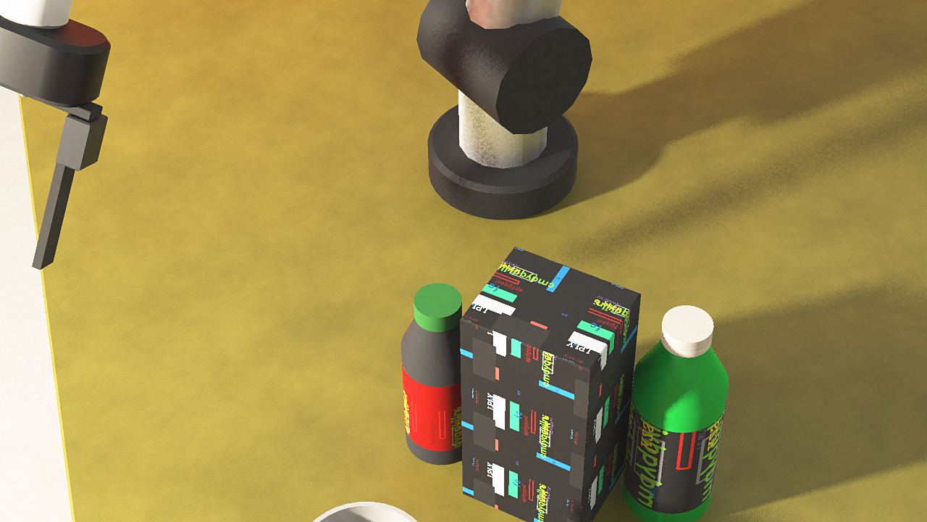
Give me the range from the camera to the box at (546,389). approximately 97.4 cm
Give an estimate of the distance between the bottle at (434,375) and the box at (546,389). approximately 9.8 cm
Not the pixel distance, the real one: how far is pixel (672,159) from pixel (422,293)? approximately 36.1 cm
